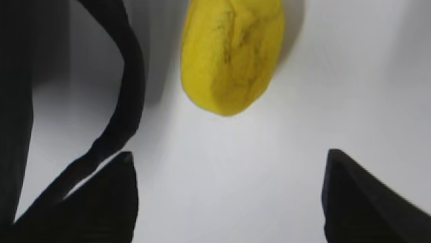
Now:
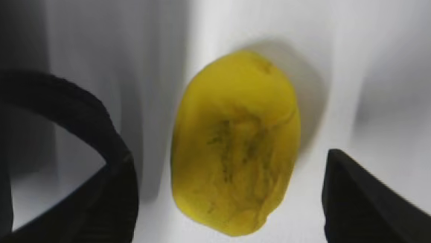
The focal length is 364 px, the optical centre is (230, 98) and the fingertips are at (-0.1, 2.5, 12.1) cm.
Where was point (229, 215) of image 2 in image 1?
[226, 90]
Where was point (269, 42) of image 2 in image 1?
out of view
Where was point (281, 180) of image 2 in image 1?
[267, 66]
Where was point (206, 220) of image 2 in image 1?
[207, 97]
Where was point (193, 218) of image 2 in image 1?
[196, 100]
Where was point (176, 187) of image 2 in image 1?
[185, 69]
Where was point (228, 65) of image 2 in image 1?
out of view
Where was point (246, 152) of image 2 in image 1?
[242, 38]
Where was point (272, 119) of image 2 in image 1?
[263, 13]
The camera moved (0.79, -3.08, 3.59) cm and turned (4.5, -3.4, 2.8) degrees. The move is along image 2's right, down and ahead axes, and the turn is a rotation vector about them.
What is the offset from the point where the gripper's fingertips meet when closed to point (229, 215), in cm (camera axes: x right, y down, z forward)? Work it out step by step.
In image 1: (226, 90)
Lens distortion: small
Without the rotation = (226, 90) rotated by (-4.5, 3.4, -2.8) degrees = (248, 118)
Disparity in y = 118 - 215 = -97 px
Pixels from centre = 118 - 98 = 20 px
Depth = (focal length * move down - pixels from centre * move ahead) / disparity = (364 * (-3.08) - 20 * 3.59) / (-97) = (-1121.12 - 71.8) / (-97) = -1192.92 / (-97) = 12.3 cm
Right of the camera = (x - centre x) * depth / focal length = (229 - 230) * 12.3 / 364 = 0.0 cm
Down from the camera = (y - centre y) * depth / focal length = (215 - 98) * 12.3 / 364 = 4.0 cm
Offset = (right, down, depth) - fingertips = (0.0, 4.0, 12.3) - (-0.1, 2.5, 12.1) = (0.1, 1.5, 0.2) cm
Between the fingers? maybe
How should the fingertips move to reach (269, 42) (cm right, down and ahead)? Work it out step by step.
In image 1: out of view, so can't triangulate
Estimated depth: about 14.5 cm
Right of the camera = (x - centre x) * depth / focal length = (269 - 230) * 14.5 / 364 = 1.6 cm
Down from the camera = (y - centre y) * depth / focal length = (42 - 98) * 14.5 / 364 = -2.2 cm
Offset = (right, down, depth) - fingertips = (1.6, -2.2, 14.5) - (-0.1, 2.5, 12.1) = (1.7, -4.7, 2.4) cm
Between the fingers? no
